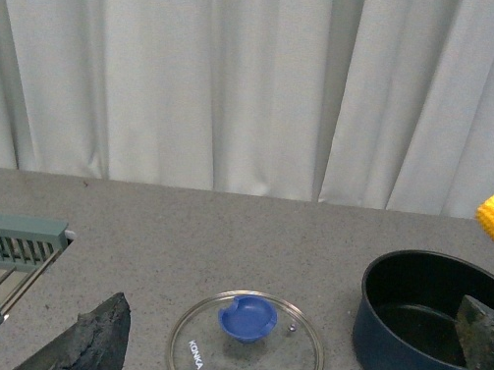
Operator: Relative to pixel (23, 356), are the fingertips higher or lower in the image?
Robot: higher
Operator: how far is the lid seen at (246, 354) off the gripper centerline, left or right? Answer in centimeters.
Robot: left by 1.8
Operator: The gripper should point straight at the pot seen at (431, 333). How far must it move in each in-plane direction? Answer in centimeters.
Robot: right by 20.1 and down by 26.4
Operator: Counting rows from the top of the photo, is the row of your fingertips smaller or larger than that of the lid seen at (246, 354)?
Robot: smaller
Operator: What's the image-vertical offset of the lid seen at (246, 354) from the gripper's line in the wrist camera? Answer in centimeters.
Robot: down by 25.8
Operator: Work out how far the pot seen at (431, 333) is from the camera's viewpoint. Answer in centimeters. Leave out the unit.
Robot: 46.2
